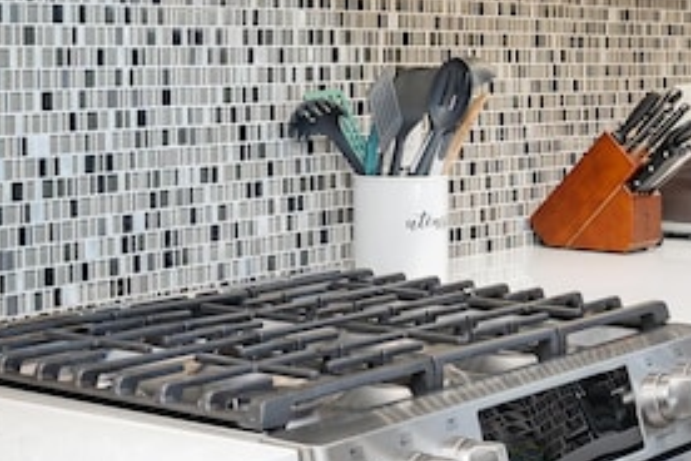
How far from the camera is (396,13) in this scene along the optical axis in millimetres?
2548

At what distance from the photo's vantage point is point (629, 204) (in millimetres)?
2656

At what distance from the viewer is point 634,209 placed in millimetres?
2661

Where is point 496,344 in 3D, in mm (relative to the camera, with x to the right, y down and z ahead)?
(163, 123, 1719)

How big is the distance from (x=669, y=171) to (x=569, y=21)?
398mm

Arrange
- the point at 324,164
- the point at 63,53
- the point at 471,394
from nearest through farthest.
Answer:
the point at 471,394 < the point at 63,53 < the point at 324,164

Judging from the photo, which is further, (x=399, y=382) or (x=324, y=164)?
(x=324, y=164)

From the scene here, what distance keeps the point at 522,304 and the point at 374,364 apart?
0.42 metres

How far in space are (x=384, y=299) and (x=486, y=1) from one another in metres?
0.87

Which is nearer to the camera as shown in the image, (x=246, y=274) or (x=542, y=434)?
(x=542, y=434)

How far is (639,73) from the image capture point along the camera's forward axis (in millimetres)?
3090

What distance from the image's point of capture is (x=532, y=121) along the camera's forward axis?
2.83 m

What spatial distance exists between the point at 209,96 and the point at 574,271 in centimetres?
65

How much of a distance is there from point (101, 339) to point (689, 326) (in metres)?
0.72

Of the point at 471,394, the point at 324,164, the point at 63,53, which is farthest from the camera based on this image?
the point at 324,164

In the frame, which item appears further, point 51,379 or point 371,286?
point 371,286

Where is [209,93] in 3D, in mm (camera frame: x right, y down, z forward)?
(-190, -191, 2240)

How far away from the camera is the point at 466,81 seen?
7.50 feet

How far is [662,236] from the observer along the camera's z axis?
281 centimetres

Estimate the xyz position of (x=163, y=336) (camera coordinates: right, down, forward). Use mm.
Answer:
(-202, 118, 1824)

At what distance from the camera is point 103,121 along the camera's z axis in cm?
210

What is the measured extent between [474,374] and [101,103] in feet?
2.25

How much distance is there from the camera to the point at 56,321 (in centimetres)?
192
